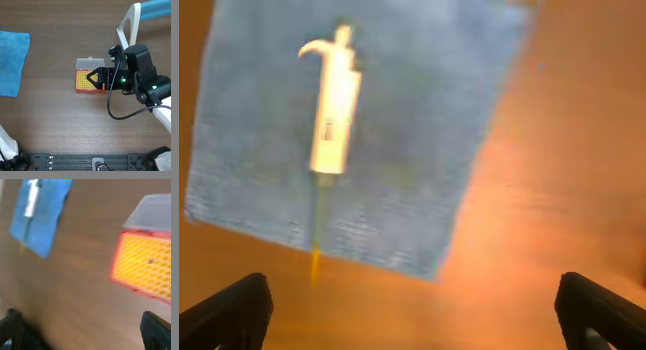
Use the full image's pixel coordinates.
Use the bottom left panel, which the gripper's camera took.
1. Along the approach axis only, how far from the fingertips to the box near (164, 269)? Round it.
11 centimeters
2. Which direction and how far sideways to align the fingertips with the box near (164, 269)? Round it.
right by 11 centimeters
